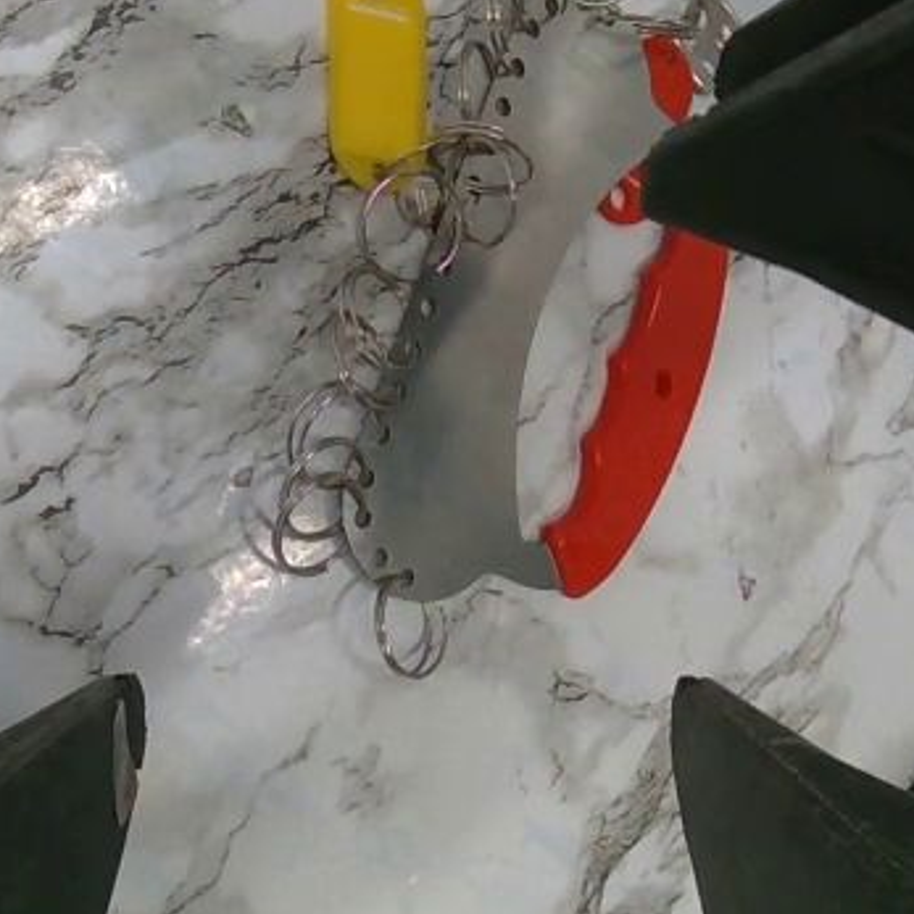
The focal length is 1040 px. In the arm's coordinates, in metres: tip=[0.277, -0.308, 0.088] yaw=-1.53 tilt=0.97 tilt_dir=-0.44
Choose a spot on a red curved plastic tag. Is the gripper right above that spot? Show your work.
Red curved plastic tag: at (659, 367)
Where the gripper would land: (218, 647)
Error right in the image ≈ 0.117 m
Error up in the image ≈ 0.065 m
Image right, in the arm's axes = (cos(yaw), sin(yaw)) = (cos(-1.53), sin(-1.53)) = (0.041, -0.999)
Image up, in the arm's axes = (-sin(yaw), cos(yaw)) = (0.999, 0.041)
Move = error right × image right + error up × image up = 0.117 × (0.041, -0.999) + 0.065 × (0.999, 0.041) = (0.070, -0.114) m
New position = tip + move = (0.277, -0.308) + (0.070, -0.114) = (0.347, -0.422) m
Length of the move = √(0.070² + (-0.114)²) = 0.134 m
Lined up (within 0.02 m)? 0.134 ≥ 0.02, so no
